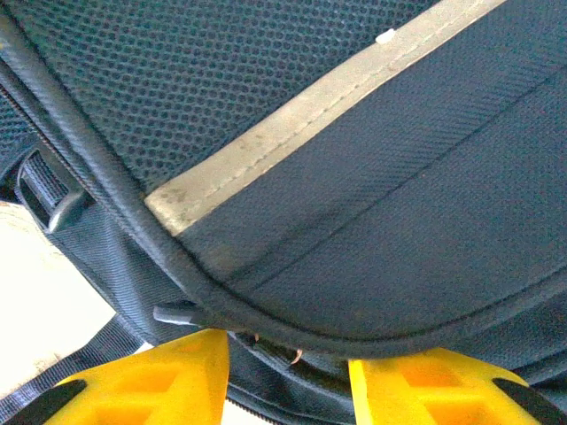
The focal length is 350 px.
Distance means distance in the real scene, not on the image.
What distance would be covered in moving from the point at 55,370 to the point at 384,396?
205 millimetres

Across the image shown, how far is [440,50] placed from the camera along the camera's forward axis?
74mm

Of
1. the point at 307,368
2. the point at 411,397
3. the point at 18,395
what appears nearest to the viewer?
the point at 411,397

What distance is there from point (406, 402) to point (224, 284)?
0.039 meters

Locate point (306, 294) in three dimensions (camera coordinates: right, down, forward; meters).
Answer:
(0.004, 0.017, 0.072)

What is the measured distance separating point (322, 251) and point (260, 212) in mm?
16

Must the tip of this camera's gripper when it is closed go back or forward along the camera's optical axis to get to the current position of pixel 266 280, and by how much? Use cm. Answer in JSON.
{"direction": "back", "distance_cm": 2.2}

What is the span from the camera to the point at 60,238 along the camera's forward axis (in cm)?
14.8

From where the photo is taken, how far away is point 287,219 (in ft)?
0.229

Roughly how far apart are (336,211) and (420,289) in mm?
25

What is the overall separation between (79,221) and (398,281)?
5.14 inches

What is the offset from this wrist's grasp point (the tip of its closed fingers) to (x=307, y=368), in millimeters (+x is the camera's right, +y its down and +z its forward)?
(6, 10, 7)

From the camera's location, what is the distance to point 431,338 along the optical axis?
72 millimetres

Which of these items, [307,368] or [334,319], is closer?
[334,319]

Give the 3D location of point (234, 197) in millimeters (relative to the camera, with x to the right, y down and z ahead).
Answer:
(-10, -3, 69)

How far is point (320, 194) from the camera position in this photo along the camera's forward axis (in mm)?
71

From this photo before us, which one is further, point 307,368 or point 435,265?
point 307,368

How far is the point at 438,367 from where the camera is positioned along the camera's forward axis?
70 millimetres

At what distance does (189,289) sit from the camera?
0.068 m

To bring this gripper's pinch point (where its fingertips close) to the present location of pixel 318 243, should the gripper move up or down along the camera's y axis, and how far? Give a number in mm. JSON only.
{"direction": "up", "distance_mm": 29}

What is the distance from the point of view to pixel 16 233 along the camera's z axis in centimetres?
20.9

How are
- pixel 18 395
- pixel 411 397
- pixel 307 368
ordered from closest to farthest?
pixel 411 397 → pixel 307 368 → pixel 18 395

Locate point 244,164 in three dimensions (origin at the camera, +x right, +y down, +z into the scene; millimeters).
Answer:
(-8, -10, 70)

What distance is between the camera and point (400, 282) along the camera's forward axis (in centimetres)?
7.4

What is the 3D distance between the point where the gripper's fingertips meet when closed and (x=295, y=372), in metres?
0.012

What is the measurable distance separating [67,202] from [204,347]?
0.317 ft

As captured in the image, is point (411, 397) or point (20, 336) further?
point (20, 336)
